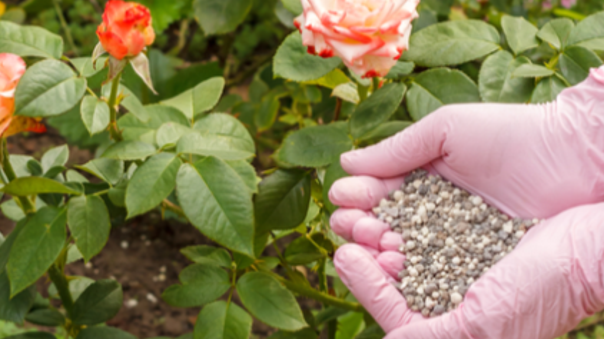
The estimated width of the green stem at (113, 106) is 0.5 centimeters.
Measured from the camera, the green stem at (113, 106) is 82.9 centimeters away.
